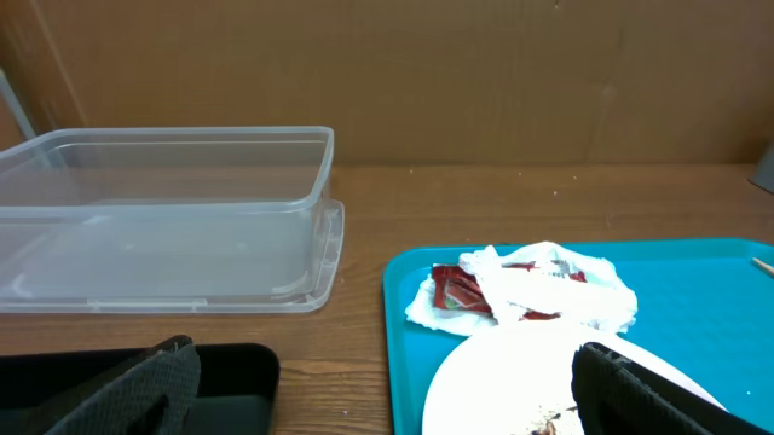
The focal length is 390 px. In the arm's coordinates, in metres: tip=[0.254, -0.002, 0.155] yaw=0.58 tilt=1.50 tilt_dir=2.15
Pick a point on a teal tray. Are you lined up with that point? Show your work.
Teal tray: pixel (705, 294)
Where the gripper would land if it went straight down: below the image
Gap right in the image ≈ 0.292 m
Gap up in the image ≈ 0.208 m
Image right, in the arm's axes = (cos(yaw), sin(yaw)) = (cos(0.58), sin(0.58)) = (0.836, 0.548)
Image up, in the arm's axes = (-sin(yaw), cos(yaw)) = (-0.548, 0.836)
Move = gap right × image right + gap up × image up = 0.292 × (0.836, 0.548) + 0.208 × (-0.548, 0.836) = (0.130, 0.334) m
New position = tip + move = (0.254, -0.002) + (0.130, 0.334) = (0.384, 0.332) m
Length of the move = √(0.130² + 0.334²) = 0.358 m
Lined up (within 0.02 m)? 0.358 ≥ 0.02, so no
